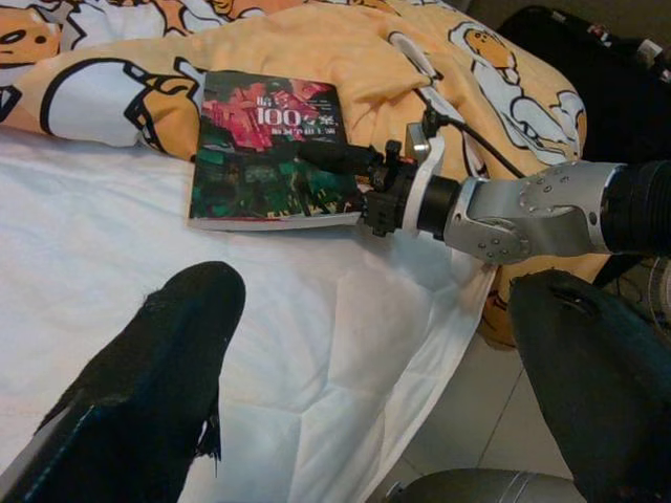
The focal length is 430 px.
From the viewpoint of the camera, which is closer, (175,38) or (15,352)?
(15,352)

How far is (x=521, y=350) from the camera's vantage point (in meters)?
0.094

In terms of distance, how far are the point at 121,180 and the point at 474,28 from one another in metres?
0.710

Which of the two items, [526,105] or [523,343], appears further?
[526,105]

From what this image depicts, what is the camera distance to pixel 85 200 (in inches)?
13.14

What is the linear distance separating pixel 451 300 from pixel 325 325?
0.587 ft

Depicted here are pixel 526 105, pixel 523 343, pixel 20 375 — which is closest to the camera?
pixel 523 343

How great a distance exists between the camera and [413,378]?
417 millimetres

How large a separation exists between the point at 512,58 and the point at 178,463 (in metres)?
0.835

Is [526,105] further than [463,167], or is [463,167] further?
[526,105]

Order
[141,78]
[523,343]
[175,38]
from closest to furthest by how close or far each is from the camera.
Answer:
[523,343]
[141,78]
[175,38]

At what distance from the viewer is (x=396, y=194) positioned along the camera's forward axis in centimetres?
33.9

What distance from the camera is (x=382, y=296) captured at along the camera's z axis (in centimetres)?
38.5

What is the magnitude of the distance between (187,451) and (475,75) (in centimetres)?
64.7

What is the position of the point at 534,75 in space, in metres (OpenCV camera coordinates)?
(0.332, -0.305, 0.724)

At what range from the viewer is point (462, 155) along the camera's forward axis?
46.6 cm

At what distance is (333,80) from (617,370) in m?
0.462

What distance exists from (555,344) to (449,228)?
257 mm

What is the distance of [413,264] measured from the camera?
419 millimetres

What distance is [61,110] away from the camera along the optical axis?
33.8cm

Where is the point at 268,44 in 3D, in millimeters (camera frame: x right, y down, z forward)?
(-81, -241, 487)

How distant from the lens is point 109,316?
28.6cm

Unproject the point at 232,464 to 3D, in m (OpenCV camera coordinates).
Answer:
(-0.067, 0.132, 0.269)
